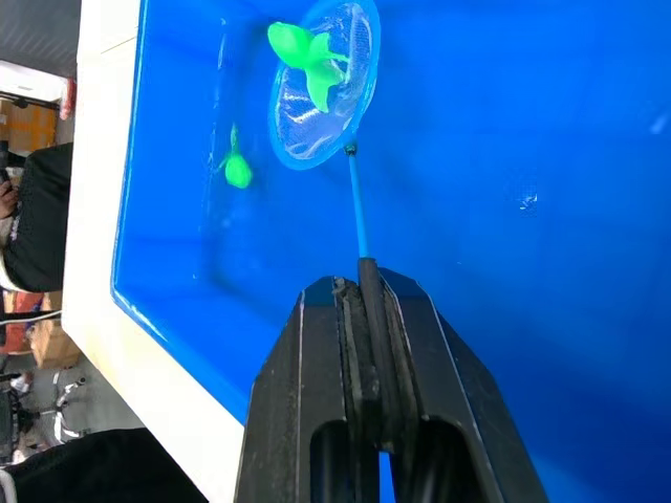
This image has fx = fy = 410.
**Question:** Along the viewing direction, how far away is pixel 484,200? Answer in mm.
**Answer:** Pixel 484,200 appears at a camera distance of 152 millimeters.

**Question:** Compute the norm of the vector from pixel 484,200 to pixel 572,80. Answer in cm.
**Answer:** Straight-line distance, pixel 484,200 to pixel 572,80: 5 centimeters.

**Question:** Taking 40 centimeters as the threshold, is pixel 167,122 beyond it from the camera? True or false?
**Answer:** False

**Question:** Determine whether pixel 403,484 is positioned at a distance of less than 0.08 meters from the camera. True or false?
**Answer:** True

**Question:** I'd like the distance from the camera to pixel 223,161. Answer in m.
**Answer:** Measured from the camera, pixel 223,161 is 0.26 meters away.

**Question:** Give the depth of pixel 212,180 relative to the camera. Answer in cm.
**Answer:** From the viewpoint of this photo, pixel 212,180 is 27 centimeters away.

